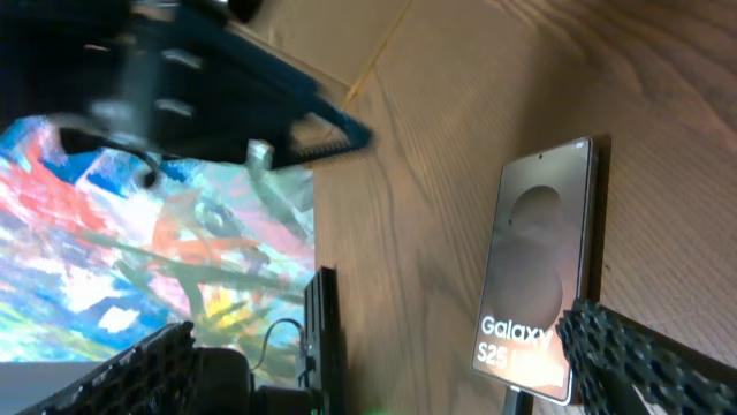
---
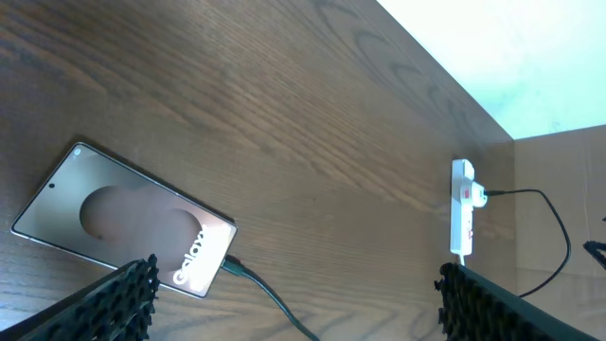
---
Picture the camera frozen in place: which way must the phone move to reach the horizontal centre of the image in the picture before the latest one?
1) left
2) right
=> 1
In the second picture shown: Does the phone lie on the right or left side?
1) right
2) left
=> 2
